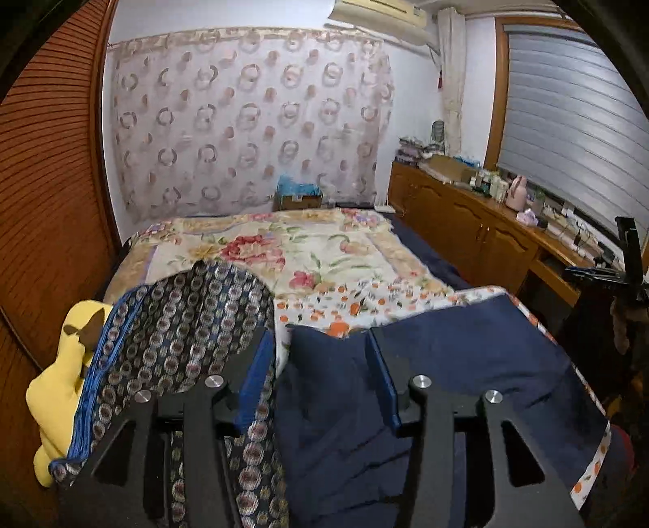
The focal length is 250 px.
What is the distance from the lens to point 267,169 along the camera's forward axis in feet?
5.884

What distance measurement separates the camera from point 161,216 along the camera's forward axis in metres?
1.679

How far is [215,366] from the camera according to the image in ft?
0.643

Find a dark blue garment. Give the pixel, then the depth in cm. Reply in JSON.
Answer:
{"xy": [467, 366], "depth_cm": 27.6}

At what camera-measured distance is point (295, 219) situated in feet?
4.203

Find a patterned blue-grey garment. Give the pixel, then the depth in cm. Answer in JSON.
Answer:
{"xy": [182, 325], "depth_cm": 21.6}

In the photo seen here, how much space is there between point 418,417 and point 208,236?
1169mm

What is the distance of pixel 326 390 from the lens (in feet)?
0.719

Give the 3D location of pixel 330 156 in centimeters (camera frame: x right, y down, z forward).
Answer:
(10.0, -94.1, 187.0)

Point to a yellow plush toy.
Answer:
(60,390)

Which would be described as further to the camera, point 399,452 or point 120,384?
point 399,452

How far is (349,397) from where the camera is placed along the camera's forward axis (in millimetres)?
223

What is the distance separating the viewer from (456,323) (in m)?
0.328

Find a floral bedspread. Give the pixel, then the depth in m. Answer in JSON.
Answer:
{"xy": [283, 248], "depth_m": 1.042}

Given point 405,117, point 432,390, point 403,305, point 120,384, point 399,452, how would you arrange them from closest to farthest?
point 432,390
point 120,384
point 399,452
point 403,305
point 405,117

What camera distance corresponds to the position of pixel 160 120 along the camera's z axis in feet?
4.217

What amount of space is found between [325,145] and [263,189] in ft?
2.009

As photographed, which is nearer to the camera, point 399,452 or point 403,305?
point 399,452

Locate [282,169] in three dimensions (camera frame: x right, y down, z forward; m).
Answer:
(-0.281, -0.813, 1.830)

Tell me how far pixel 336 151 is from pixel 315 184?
32.2 cm

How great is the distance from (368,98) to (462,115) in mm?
823
